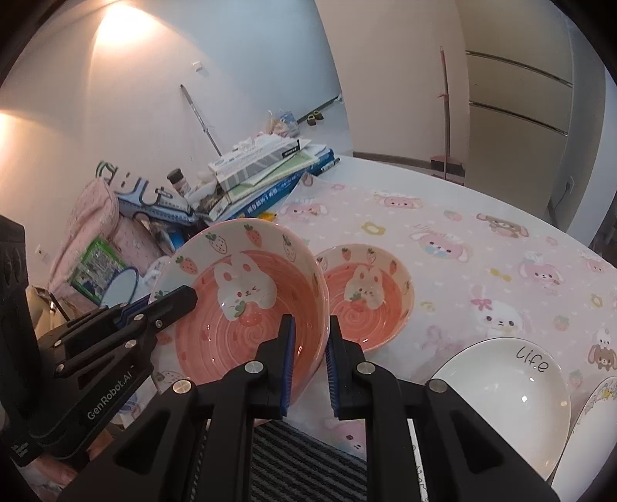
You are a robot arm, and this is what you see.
What is the Euclidean distance between the point at 167,295 and the point at 263,456, in centimetres?
16 cm.
How far does the point at 483,209 lie from the point of view of this shot, in centimetres?
31 cm.
Estimate the camera's range to the point at 157,121. [centimetres]
147 cm.
The point at 216,432: less than 9 cm from camera? Answer yes or no.
Yes.
What's the camera depth reading for the point at 167,295, in centimetres?
13 cm.
Judge whether the point at 263,456 lies more than 30 cm away from the camera. Answer yes or no.
No.
Give me the range from the camera to the point at 295,291. [centimetres]
15 cm.
